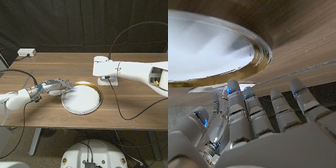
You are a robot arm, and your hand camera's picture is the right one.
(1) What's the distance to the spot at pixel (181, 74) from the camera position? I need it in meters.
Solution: About 0.287 meters
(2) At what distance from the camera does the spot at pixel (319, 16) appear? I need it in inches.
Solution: About 6.6 inches
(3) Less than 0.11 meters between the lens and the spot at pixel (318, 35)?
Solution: No
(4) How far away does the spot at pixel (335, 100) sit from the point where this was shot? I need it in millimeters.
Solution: About 569 millimeters
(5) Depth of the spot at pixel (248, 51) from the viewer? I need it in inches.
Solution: About 8.7 inches
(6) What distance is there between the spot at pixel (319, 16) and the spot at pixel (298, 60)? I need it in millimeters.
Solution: About 135 millimeters
